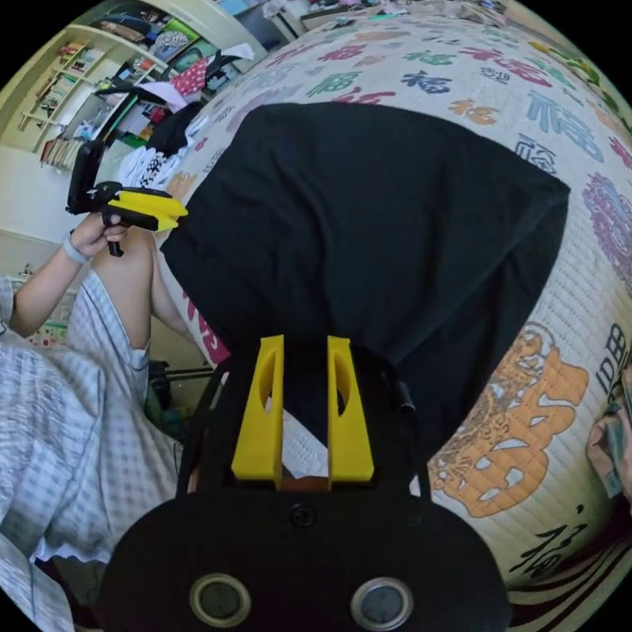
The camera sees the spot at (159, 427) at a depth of 31.8 cm.
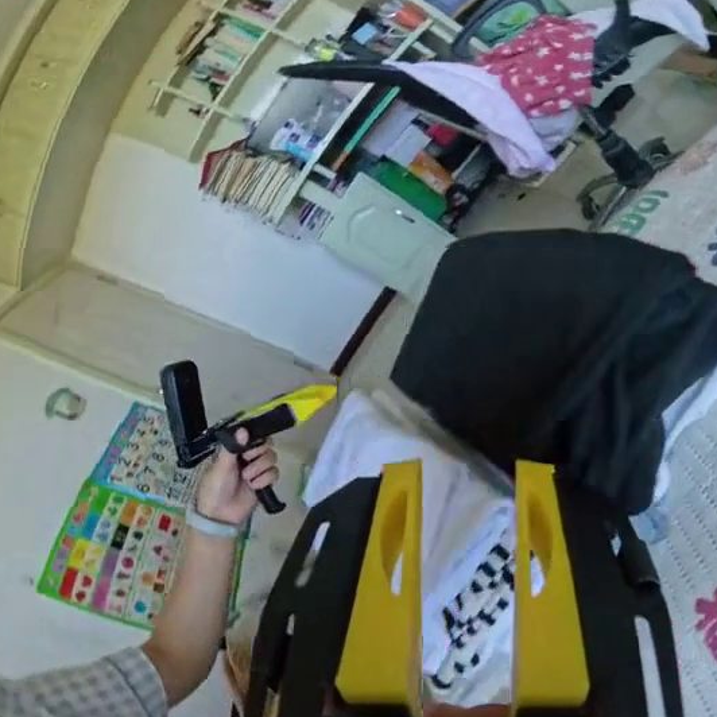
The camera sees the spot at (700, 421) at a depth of 17.7 cm.
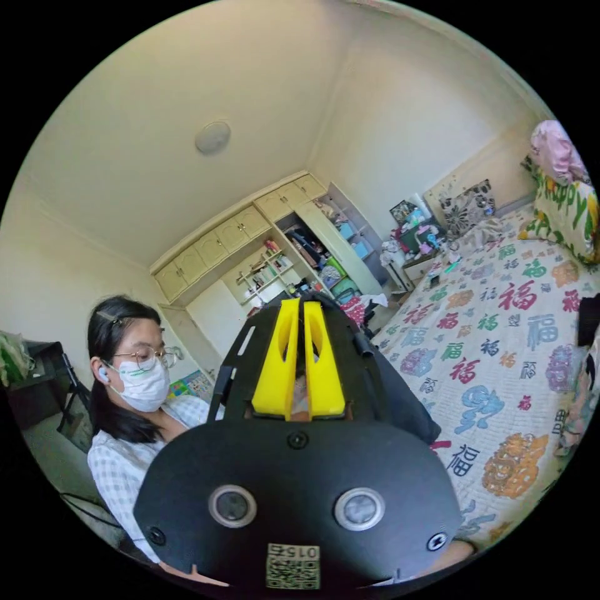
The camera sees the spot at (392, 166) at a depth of 166.3 cm.
